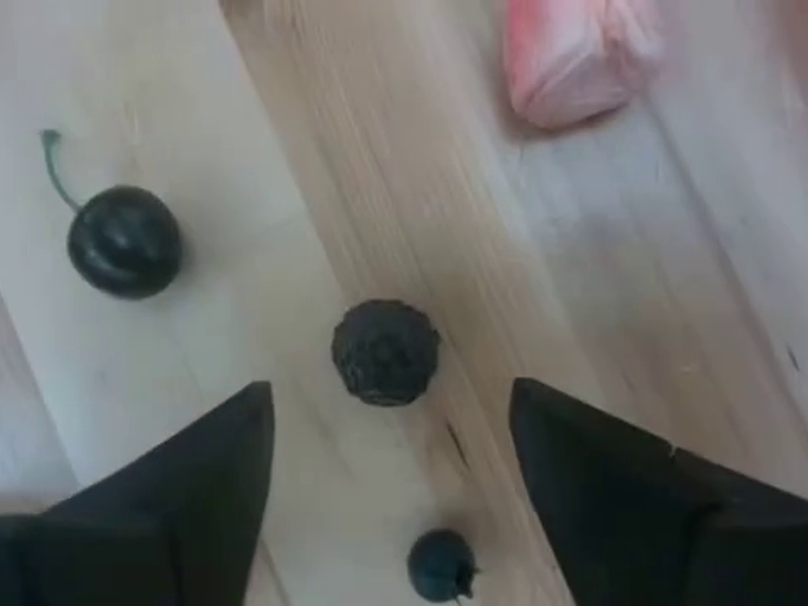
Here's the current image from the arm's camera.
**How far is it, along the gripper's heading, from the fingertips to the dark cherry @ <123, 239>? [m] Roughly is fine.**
0.02 m.

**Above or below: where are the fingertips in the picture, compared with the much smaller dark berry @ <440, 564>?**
Above.

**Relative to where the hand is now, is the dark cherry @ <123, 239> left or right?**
Left.

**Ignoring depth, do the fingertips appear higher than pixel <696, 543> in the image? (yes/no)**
Yes.

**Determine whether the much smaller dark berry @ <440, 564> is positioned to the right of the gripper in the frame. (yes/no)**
Yes.

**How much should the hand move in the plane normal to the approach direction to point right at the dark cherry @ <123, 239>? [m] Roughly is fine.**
Left 0.06 m, then up 0.03 m.

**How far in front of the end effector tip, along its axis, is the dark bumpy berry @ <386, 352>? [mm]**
7 mm.

